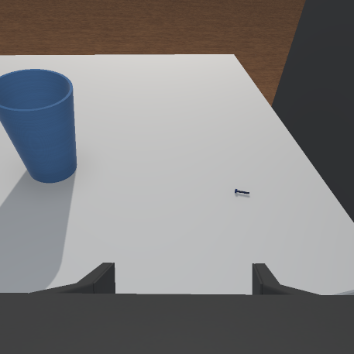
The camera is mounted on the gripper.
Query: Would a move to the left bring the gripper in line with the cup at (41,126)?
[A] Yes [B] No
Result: [A]
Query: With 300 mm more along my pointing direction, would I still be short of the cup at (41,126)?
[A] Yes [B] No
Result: [B]
